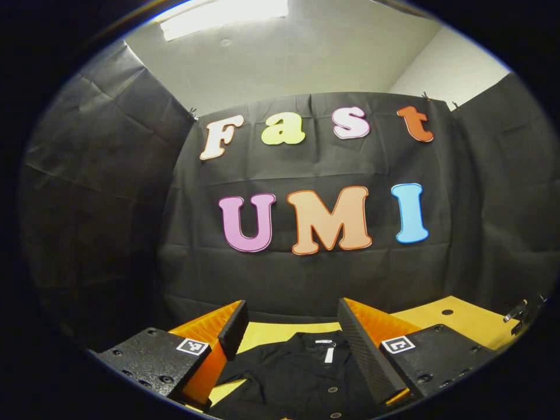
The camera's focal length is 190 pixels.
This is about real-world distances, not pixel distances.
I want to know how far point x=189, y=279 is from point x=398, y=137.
1355 mm
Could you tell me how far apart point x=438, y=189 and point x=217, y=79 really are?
2637 mm
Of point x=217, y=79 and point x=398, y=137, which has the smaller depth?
point x=398, y=137
